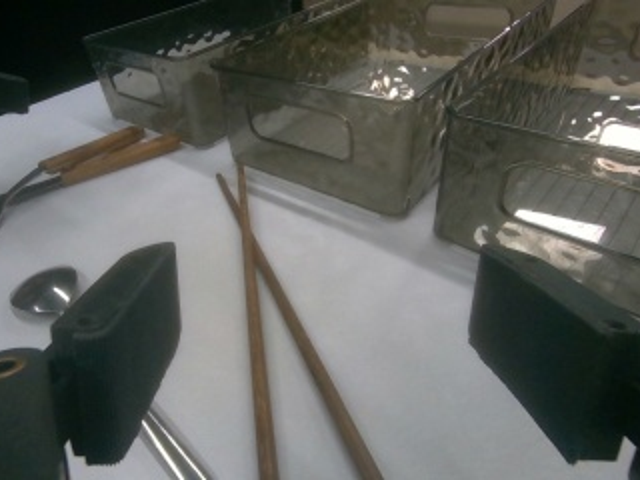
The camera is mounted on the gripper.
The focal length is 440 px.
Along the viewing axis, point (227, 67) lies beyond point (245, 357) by 10 centimetres.
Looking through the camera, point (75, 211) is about 30 centimetres away.
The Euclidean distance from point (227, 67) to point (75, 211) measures 15 centimetres.
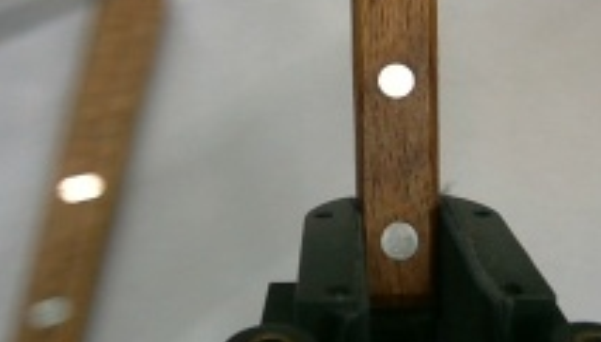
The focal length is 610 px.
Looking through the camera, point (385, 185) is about 9 centimetres away.
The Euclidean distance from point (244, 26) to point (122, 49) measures 4 centimetres.
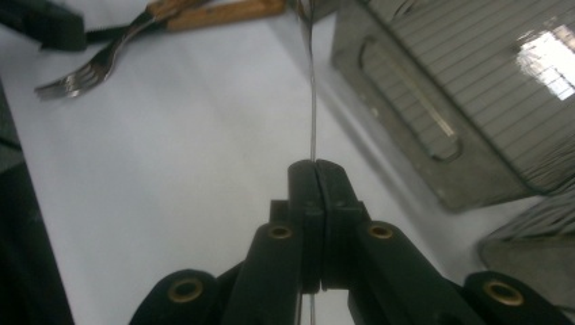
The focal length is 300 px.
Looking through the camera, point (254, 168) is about 21 centimetres away.
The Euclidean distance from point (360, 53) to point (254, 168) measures 10 centimetres.
